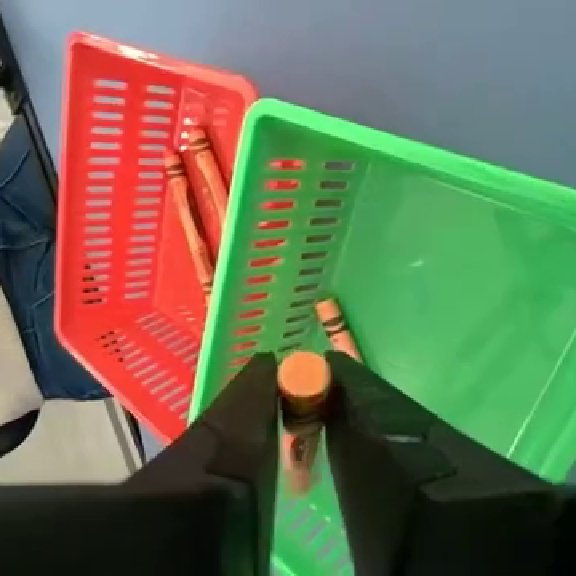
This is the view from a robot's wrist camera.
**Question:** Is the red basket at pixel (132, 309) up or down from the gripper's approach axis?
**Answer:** down

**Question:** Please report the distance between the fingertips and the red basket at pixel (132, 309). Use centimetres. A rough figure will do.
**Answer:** 20 centimeters

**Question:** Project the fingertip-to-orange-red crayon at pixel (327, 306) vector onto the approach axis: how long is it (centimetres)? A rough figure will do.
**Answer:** 10 centimeters

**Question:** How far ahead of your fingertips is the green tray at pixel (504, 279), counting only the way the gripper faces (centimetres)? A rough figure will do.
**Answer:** 6 centimeters

